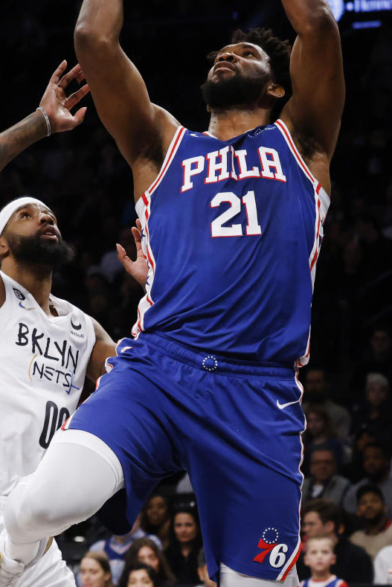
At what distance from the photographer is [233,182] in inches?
171

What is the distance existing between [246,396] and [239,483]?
27 cm

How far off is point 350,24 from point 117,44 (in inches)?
587

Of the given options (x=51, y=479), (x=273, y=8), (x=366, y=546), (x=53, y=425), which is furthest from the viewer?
(x=273, y=8)

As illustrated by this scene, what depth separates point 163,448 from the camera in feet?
13.6

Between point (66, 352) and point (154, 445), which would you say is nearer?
point (154, 445)

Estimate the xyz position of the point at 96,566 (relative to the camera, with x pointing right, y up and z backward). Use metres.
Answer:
(-0.71, -1.95, -9.54)

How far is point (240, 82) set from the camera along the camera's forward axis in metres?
4.55

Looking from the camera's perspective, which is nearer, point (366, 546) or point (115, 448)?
point (115, 448)

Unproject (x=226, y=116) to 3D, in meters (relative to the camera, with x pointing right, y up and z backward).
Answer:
(0.10, 0.61, -4.61)

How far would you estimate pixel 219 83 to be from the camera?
14.9 feet

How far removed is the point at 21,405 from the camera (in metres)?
5.11

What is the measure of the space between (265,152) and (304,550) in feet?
17.7

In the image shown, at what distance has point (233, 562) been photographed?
4.09 m

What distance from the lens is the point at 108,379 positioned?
4.30m

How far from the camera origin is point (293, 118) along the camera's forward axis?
456 centimetres

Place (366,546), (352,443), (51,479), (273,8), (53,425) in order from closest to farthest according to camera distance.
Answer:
(51,479) → (53,425) → (366,546) → (352,443) → (273,8)

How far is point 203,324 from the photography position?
4227mm

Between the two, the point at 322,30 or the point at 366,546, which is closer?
the point at 322,30

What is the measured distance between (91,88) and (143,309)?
2.49 ft

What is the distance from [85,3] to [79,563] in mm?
6540

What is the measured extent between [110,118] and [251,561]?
153 cm

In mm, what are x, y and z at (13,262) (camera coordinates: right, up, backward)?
(-747, 128, -5479)
